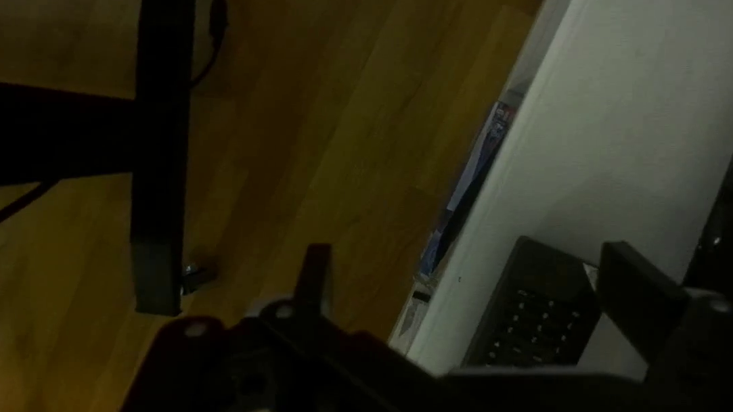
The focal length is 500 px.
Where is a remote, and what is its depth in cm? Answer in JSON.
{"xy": [527, 308], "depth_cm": 26.9}
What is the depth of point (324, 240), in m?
0.932
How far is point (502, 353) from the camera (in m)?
0.272
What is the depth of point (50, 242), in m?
0.997
